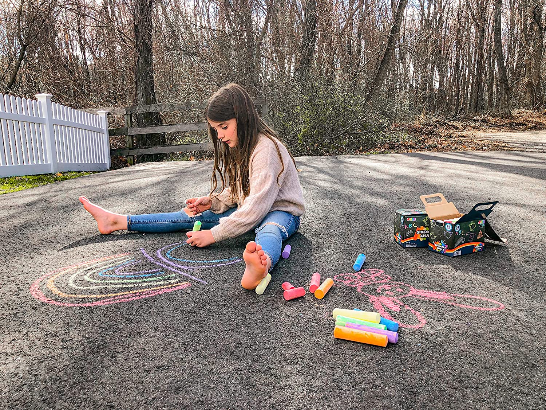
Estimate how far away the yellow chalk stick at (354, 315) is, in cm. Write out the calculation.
Endpoints: (332, 313), (380, 318)
True size ≈ 21.5 cm
Size in pixels = √((380 - 332)² + (318 - 313)²) = 48 px
Focal length ≈ 380 px
Distance = focal length · true size / size in pixels = 380 · 21.5 / 48 = 170.2 cm
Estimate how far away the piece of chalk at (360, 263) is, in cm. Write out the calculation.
Endpoints: (363, 253), (355, 271)
True size ≈ 12.1 cm
Size in pixels = √((363 - 355)² + (271 - 253)²) = 20 px
Distance = focal length · true size / size in pixels = 380 · 12.1 / 20 = 229.9 cm
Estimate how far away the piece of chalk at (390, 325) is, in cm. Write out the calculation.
Endpoints: (379, 321), (398, 328)
True size ≈ 8.4 cm
Size in pixels = √((398 - 379)² + (328 - 321)²) = 20 px
Distance = focal length · true size / size in pixels = 380 · 8.4 / 20 = 159.6 cm
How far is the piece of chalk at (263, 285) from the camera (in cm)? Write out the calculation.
Endpoints: (270, 273), (257, 294)
True size ≈ 13.0 cm
Size in pixels = √((270 - 257)² + (294 - 273)²) = 25 px
Distance = focal length · true size / size in pixels = 380 · 13.0 / 25 = 197.6 cm
